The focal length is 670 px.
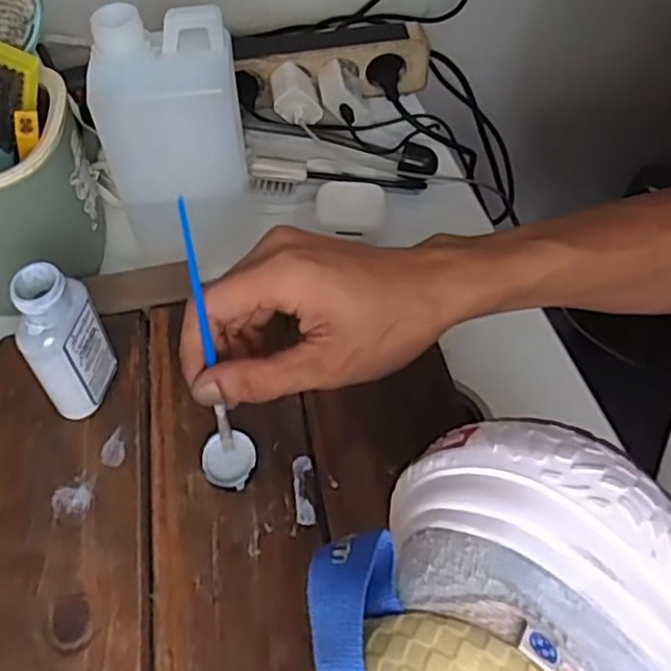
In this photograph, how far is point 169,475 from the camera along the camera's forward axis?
1.294ft

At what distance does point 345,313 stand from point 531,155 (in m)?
0.839

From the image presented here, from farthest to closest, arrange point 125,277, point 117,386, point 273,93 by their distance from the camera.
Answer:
1. point 273,93
2. point 125,277
3. point 117,386

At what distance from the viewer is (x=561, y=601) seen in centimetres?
21.6

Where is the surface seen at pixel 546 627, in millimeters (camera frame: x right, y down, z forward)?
(54, 72, 211)

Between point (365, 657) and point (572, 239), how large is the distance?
24.9 cm

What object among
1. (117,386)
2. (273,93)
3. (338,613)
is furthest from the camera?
(273,93)

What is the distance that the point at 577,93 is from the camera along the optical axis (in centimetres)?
97.7

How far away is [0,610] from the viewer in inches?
14.15

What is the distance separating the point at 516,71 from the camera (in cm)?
95.8

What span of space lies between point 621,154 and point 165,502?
2.996 feet

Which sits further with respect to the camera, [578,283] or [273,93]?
[273,93]

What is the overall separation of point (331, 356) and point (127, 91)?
7.81 inches

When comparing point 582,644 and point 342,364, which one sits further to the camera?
point 342,364

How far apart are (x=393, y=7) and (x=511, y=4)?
0.276 metres

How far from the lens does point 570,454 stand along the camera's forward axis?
0.232 meters

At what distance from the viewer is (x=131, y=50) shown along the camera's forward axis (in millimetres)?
353

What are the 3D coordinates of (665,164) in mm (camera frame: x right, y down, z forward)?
(490, -269, 1041)

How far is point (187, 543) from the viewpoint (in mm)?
378

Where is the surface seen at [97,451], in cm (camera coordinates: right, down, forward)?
(-13.9, 6.2, 39.9)

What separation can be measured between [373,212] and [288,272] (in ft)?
0.761

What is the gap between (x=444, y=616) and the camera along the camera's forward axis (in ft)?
0.673

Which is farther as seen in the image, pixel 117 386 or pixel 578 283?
pixel 117 386
